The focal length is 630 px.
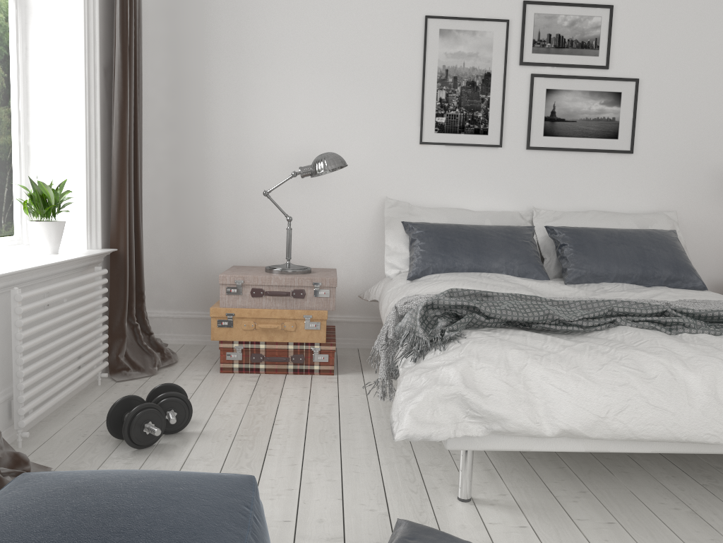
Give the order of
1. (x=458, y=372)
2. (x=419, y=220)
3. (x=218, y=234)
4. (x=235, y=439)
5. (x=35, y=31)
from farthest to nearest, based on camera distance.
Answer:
(x=218, y=234) > (x=419, y=220) > (x=35, y=31) > (x=235, y=439) > (x=458, y=372)

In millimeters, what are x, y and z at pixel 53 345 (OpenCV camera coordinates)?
(-1260, 302, 2560)

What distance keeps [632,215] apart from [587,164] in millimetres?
459

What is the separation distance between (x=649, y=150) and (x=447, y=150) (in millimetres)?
1361

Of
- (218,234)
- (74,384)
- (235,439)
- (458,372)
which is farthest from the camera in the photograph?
(218,234)

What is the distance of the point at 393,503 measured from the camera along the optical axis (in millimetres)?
2034

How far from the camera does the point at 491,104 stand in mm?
4092

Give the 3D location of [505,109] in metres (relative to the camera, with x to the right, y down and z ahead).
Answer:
(0.94, -1.06, 4.11)

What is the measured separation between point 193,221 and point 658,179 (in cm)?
311

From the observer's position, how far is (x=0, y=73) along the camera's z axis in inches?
117

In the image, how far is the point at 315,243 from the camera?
13.6 feet

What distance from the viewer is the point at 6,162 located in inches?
120

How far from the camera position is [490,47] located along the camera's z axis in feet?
13.3

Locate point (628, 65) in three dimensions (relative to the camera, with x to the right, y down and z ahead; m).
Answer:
(1.76, -1.35, 4.12)

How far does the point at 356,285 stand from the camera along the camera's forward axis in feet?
13.7

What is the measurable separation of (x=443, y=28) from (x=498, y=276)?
171 cm

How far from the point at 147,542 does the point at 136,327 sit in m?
2.67

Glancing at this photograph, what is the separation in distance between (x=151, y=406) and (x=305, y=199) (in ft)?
6.61

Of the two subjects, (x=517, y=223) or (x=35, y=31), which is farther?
(x=517, y=223)

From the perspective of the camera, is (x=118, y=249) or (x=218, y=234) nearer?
(x=118, y=249)

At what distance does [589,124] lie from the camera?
13.6 feet

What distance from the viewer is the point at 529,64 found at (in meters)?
4.07

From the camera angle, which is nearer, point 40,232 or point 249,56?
point 40,232
